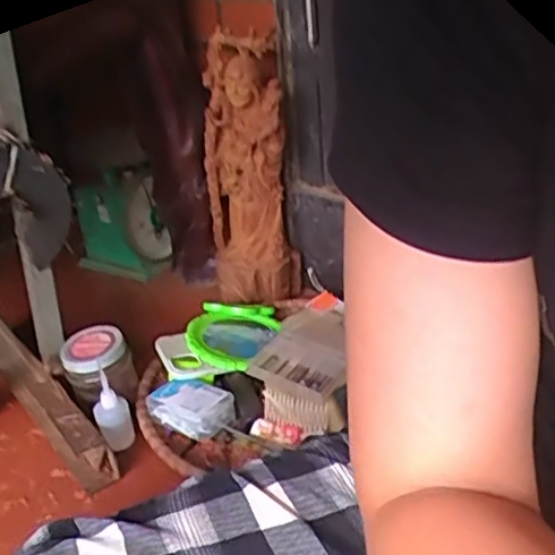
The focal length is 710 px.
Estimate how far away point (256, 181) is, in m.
0.856
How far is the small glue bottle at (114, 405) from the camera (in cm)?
75.1
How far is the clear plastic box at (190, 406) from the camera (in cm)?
76.0
